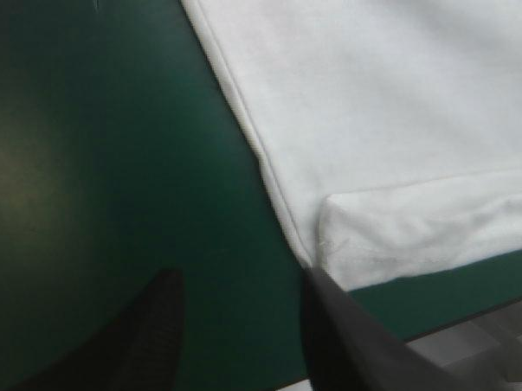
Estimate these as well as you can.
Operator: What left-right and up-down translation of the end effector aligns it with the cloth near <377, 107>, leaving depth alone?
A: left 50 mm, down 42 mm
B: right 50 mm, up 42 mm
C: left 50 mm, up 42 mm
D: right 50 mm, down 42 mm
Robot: B
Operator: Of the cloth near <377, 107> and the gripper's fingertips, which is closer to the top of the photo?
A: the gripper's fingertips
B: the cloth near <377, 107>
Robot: B
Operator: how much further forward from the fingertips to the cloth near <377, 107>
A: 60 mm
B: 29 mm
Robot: A
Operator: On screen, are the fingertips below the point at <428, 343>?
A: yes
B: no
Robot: B
